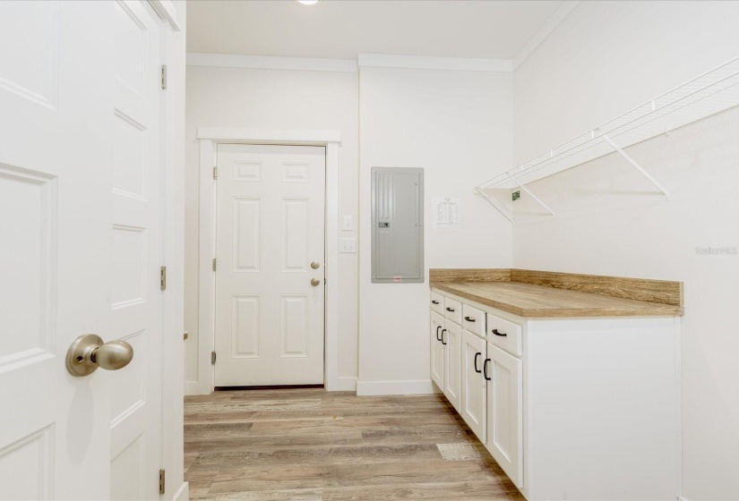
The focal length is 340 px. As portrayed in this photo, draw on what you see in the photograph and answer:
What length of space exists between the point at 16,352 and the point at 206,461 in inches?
69.0

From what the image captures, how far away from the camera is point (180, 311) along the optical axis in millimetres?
1460

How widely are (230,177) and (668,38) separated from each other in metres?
2.81

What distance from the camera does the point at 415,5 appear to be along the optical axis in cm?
223

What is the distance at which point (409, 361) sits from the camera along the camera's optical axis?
9.02 ft

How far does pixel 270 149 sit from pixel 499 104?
196 cm

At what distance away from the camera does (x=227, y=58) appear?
9.07 feet

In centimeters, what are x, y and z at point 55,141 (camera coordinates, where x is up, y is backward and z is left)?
(16, -51, 47)

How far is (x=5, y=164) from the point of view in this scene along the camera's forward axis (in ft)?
1.45

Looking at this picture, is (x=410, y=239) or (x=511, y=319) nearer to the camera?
(x=511, y=319)

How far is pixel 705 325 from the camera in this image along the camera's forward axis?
4.42ft

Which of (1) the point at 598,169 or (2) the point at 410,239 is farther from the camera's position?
(2) the point at 410,239

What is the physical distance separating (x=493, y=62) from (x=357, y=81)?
1.14m

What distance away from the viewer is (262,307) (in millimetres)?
2830

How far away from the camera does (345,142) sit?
9.38 feet

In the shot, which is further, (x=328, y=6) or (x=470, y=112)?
(x=470, y=112)

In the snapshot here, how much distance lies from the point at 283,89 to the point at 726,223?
2.84 m

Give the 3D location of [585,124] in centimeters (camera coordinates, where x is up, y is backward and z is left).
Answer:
(74, -201, -127)

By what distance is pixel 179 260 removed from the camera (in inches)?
57.0

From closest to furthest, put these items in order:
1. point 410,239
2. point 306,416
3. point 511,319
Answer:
point 511,319
point 306,416
point 410,239

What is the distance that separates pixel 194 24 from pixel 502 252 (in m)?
2.87

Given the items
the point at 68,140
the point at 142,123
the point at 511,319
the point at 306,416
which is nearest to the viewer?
the point at 68,140

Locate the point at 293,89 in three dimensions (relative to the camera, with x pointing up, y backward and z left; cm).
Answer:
(133, -282, 63)
